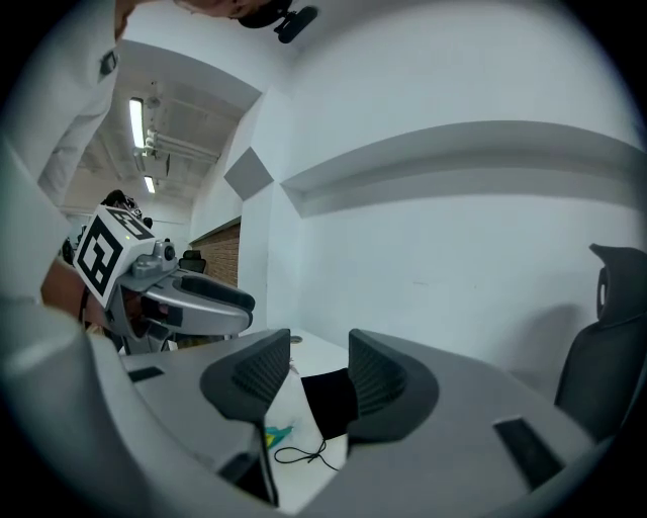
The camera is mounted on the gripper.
Depth reading at the spot at x=354, y=149?
44.7 centimeters
Is the spot at x=260, y=166 out past 30 centimeters from the camera?
yes
How far into the scene is the spot at x=220, y=211, counting from the camera?
152.7 centimeters
how far is it the spot at x=330, y=334 to the spot at x=443, y=232
61.6 centimeters
need distance the spot at x=229, y=198 to the spot at x=220, y=211
30.5 centimeters
